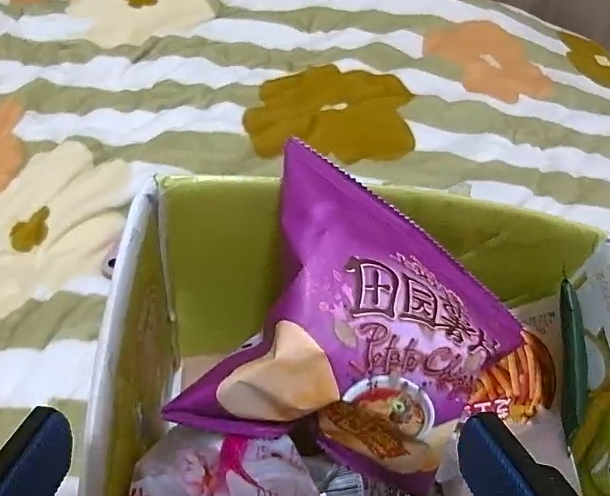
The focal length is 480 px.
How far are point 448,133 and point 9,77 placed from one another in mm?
737

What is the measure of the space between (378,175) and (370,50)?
31.6cm

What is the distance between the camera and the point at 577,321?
24.6 cm

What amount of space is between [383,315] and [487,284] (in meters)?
0.13

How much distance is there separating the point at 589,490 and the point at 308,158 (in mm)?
239

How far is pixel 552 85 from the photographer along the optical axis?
2.912 ft

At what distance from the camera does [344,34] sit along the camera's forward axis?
84.8 cm

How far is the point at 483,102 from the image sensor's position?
809 millimetres

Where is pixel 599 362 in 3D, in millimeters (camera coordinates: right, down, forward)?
(177, 64, 241)

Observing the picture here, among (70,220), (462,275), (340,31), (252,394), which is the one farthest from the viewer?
(340,31)

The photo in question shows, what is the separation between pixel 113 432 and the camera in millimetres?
143

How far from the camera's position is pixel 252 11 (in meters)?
0.84

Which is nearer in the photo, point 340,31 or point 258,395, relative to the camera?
point 258,395

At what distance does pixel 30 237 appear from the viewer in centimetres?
54.4

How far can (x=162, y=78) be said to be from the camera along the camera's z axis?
709mm

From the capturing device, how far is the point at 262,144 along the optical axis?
655 mm

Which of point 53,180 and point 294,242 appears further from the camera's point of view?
point 53,180

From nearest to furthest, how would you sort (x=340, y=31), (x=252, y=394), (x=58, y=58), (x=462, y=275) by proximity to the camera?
1. (x=252, y=394)
2. (x=462, y=275)
3. (x=58, y=58)
4. (x=340, y=31)

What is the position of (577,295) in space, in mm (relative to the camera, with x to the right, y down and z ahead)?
(166, 26, 257)

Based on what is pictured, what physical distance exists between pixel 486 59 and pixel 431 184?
0.41m

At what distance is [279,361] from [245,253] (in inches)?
3.24

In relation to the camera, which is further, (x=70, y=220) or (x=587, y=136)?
(x=587, y=136)

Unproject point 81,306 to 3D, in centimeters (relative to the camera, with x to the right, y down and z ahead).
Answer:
(-25.5, 6.4, 50.4)
